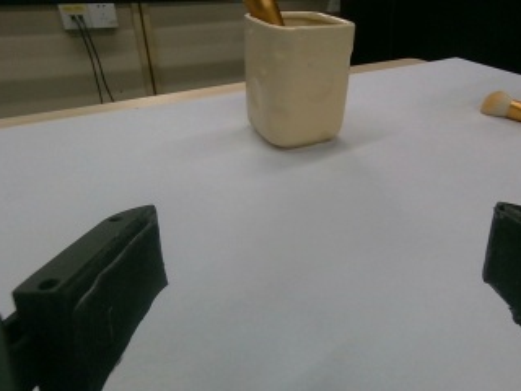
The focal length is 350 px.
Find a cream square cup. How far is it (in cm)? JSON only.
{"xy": [298, 52], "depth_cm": 28.5}
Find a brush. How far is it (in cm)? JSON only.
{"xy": [500, 106], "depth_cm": 42.3}
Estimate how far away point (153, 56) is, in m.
1.397
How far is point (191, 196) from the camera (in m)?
0.270
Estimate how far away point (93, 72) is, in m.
1.287
